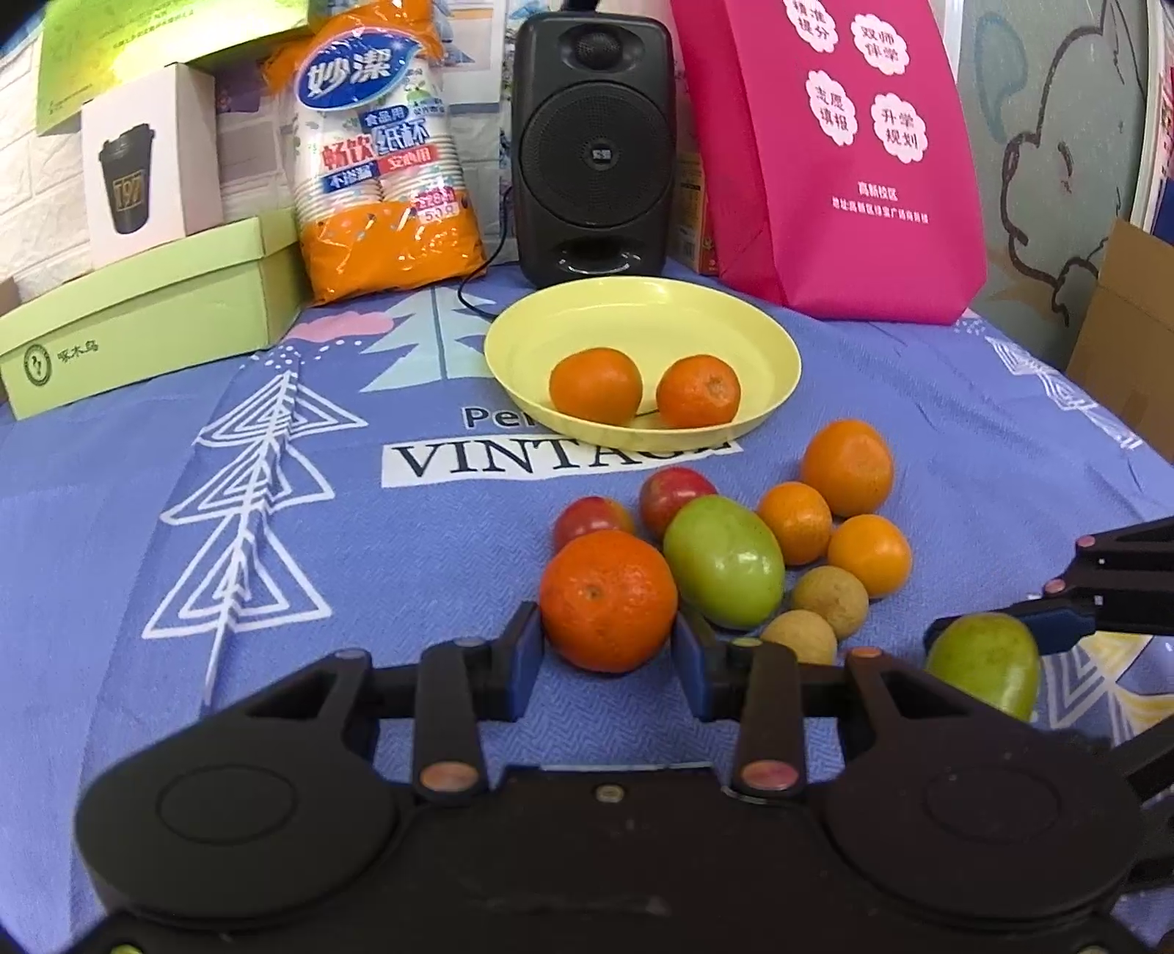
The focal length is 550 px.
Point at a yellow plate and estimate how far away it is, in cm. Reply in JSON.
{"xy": [764, 345], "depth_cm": 33.4}
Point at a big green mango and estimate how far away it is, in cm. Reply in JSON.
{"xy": [723, 560], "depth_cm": 17.1}
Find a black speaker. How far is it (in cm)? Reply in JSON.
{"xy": [591, 138], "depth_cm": 34.8}
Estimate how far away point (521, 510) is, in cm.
22.1
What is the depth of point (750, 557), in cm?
17.1
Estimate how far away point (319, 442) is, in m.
0.247
